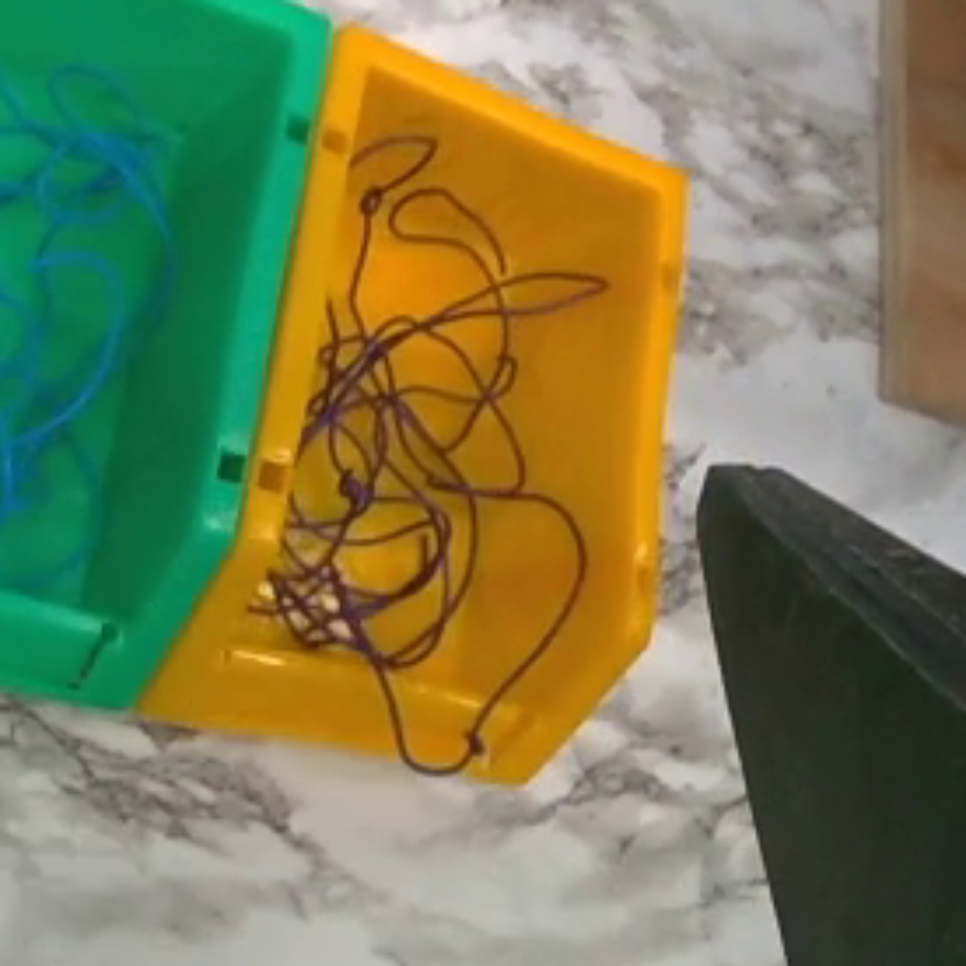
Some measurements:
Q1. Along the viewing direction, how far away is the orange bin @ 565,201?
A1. Estimated at 412mm.

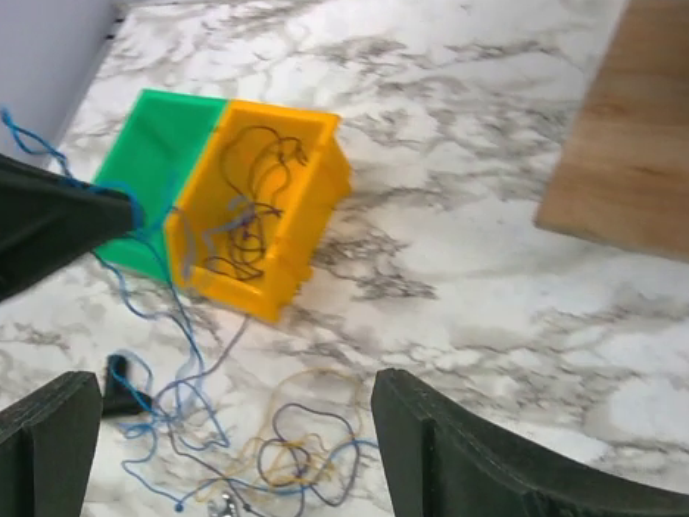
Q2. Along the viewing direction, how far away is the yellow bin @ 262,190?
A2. Estimated at 587mm.

